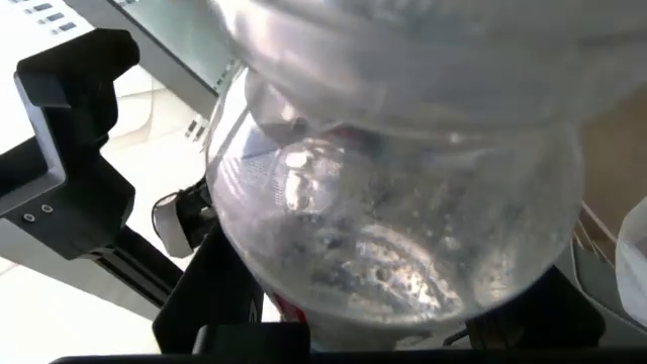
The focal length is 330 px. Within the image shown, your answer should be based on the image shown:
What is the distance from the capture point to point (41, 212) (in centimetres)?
24.4

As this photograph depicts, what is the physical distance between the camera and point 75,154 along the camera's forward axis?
0.774 feet

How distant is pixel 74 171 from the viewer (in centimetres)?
23.8

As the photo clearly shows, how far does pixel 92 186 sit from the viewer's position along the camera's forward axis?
0.827ft

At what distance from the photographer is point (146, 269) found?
30.3 cm

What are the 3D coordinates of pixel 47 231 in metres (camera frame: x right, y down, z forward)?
(-0.214, 0.039, 0.254)

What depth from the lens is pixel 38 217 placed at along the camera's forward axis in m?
0.25

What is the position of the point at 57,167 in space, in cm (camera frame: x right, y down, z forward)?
(-18.8, -0.9, 23.1)

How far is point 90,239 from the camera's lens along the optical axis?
26.4cm

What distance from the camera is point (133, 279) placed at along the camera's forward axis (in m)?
0.30
